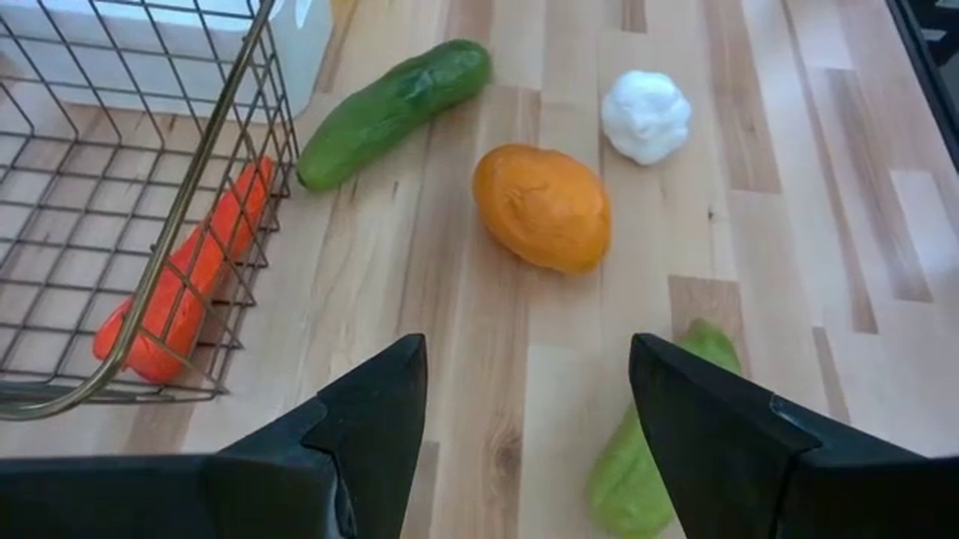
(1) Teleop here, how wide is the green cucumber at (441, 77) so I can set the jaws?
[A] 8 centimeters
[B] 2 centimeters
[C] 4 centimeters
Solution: [C] 4 centimeters
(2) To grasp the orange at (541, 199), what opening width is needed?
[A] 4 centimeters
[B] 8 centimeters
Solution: [B] 8 centimeters
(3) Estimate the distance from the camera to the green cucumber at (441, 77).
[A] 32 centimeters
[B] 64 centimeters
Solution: [A] 32 centimeters
